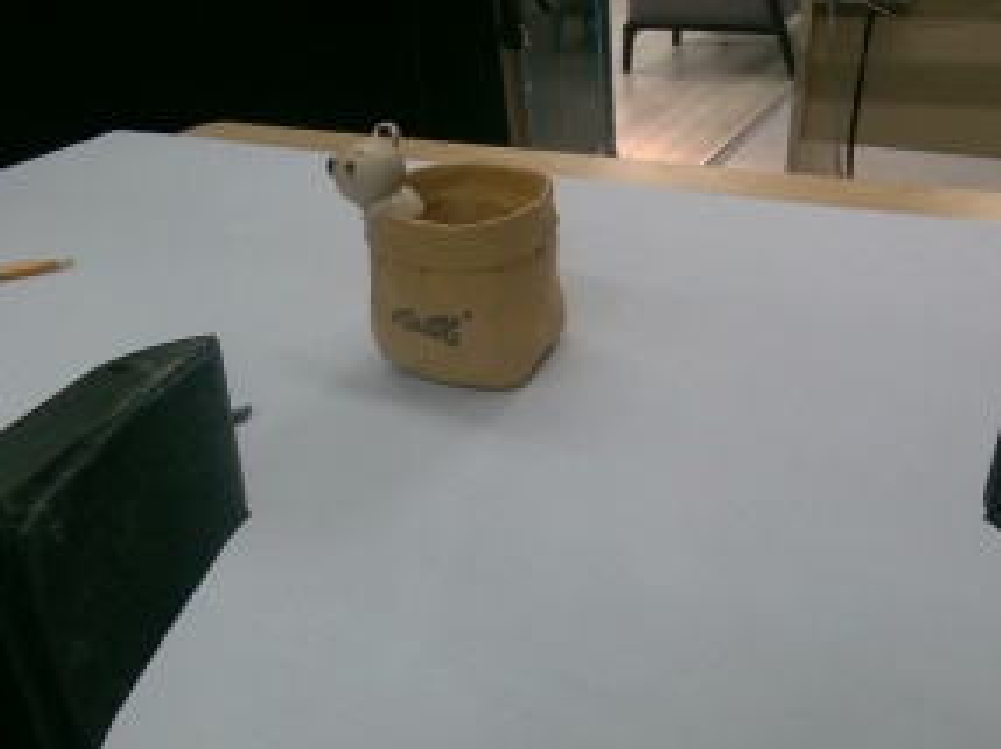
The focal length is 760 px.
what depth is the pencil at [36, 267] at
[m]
0.464 m
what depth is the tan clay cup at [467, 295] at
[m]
0.297 m
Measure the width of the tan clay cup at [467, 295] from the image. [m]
0.074 m
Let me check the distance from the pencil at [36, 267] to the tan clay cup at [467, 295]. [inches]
13.2 in
